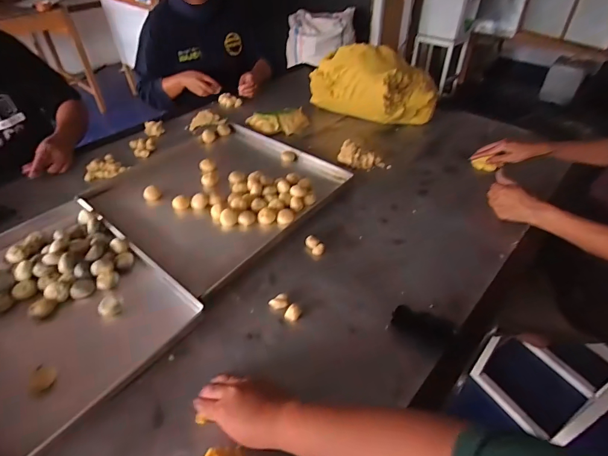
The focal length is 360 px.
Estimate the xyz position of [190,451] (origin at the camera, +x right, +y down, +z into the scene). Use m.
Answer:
(-0.158, 0.310, 0.516)

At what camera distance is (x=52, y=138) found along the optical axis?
1011 mm

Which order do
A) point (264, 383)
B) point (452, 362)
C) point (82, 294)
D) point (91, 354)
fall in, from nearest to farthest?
point (264, 383) < point (452, 362) < point (91, 354) < point (82, 294)

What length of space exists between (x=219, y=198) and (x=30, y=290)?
409 millimetres

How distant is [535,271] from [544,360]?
64.4cm

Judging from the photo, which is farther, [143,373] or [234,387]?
[143,373]

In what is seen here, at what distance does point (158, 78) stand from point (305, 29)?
1.379m

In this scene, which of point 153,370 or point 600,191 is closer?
point 153,370

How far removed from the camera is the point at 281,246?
775 millimetres

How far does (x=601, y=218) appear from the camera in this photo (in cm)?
87.4

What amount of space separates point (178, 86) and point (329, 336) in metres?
1.141

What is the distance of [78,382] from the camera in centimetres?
59.8

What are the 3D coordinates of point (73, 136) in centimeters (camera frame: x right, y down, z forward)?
(-72.7, -28.9, 112.8)

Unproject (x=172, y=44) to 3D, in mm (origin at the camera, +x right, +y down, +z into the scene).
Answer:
(-497, -693, 1335)

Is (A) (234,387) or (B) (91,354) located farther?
(B) (91,354)

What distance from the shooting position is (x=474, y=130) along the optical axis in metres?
1.125

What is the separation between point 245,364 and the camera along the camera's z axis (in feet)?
1.969

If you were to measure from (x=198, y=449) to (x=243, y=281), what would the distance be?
281mm

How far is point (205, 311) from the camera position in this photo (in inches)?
25.91

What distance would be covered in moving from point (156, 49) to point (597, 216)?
149.7 centimetres

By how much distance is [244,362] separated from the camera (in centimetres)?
60.3

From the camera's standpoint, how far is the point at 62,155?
1.027m

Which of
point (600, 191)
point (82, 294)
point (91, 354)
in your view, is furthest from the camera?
point (600, 191)
